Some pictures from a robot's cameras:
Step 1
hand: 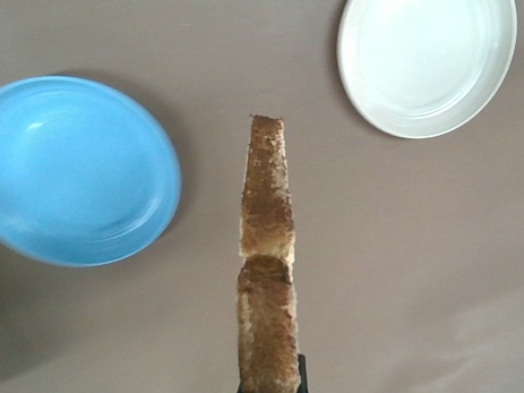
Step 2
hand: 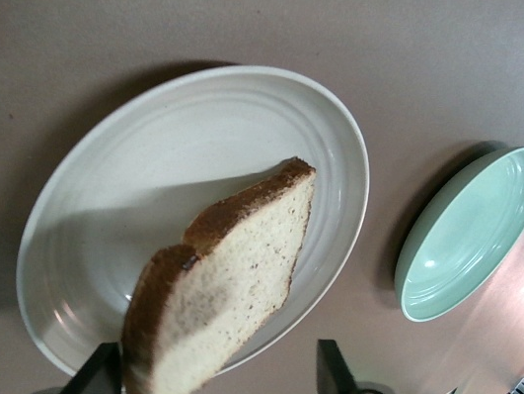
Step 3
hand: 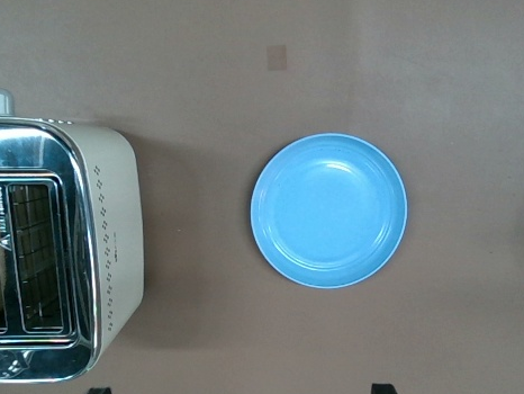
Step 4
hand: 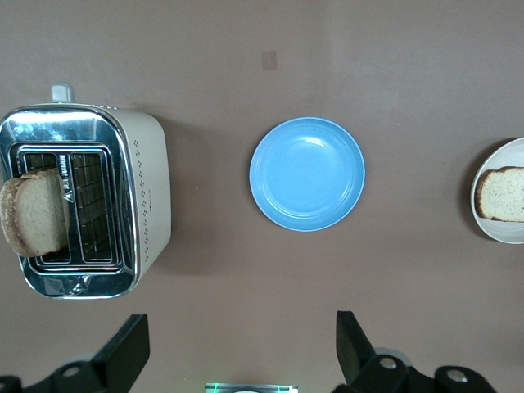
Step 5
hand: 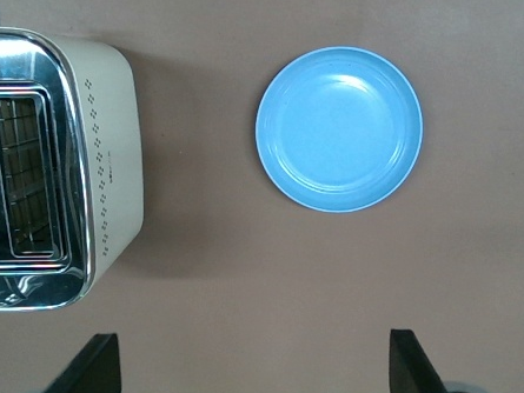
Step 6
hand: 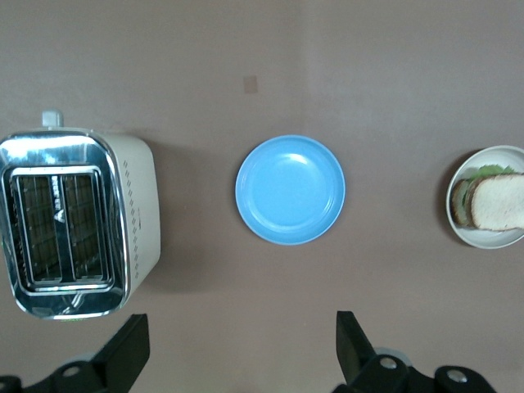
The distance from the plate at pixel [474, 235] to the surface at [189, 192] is 562 mm.
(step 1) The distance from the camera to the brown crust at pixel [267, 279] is 126 mm.
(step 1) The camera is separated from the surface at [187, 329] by 571 mm.
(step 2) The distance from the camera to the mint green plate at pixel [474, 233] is 421 mm.
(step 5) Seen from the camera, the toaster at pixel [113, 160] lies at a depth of 458 mm.
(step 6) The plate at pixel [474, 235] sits 623 mm from the camera.
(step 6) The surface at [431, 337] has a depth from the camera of 663 mm.
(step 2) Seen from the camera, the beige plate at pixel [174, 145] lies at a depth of 180 mm.
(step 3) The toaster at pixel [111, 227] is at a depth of 440 mm.
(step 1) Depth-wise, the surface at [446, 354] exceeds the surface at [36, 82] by 231 mm.
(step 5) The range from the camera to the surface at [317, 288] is 615 mm.
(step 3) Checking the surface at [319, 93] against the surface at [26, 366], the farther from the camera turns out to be the surface at [319, 93].
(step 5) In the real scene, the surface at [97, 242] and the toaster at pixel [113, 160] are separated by 84 mm, point to point.
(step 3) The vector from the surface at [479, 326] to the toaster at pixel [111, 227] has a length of 506 mm.
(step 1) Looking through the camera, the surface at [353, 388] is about 654 mm away.
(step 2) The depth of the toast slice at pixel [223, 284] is 167 mm.
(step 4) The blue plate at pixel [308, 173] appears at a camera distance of 561 mm.
